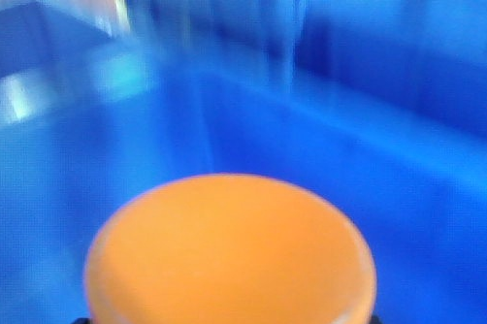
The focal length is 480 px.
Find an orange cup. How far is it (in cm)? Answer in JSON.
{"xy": [231, 281], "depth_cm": 7.9}
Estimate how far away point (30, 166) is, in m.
0.389
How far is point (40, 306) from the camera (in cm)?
40.7
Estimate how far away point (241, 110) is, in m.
0.371
